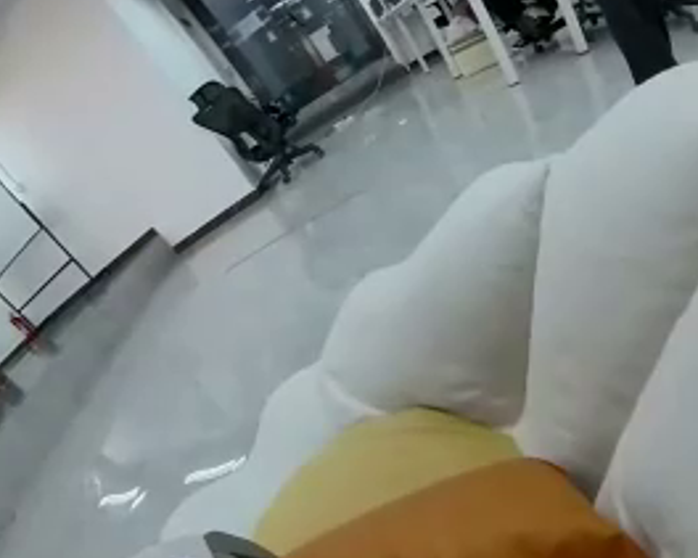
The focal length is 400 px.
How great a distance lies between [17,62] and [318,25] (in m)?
3.462

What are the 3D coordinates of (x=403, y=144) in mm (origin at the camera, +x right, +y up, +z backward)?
(324, 793, -2405)

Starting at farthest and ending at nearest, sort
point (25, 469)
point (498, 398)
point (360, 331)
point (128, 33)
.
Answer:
point (128, 33) > point (25, 469) > point (360, 331) > point (498, 398)

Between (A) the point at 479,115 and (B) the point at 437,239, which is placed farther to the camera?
(A) the point at 479,115

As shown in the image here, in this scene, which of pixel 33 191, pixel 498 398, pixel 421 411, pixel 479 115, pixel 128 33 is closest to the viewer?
pixel 498 398

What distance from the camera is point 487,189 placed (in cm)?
44.4

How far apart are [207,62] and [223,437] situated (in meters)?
4.460

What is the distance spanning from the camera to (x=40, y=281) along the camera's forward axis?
11.704 ft

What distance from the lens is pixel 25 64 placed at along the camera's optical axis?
9.164 ft

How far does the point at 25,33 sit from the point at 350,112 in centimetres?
335.5

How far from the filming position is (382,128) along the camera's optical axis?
3.106m

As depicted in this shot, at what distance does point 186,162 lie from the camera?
3.342m

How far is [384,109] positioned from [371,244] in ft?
8.719

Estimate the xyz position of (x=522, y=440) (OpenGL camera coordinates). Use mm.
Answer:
(178, -153, -372)

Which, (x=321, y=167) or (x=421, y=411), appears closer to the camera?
(x=421, y=411)

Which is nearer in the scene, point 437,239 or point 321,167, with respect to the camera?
point 437,239

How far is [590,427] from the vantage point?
10.62 inches

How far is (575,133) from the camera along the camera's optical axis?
140.2cm

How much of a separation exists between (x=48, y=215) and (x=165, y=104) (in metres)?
1.691

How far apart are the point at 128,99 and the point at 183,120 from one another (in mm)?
525

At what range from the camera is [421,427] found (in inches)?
16.99

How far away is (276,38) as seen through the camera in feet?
16.132

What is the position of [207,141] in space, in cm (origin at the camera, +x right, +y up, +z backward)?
(-115.4, 120.5, -328.3)
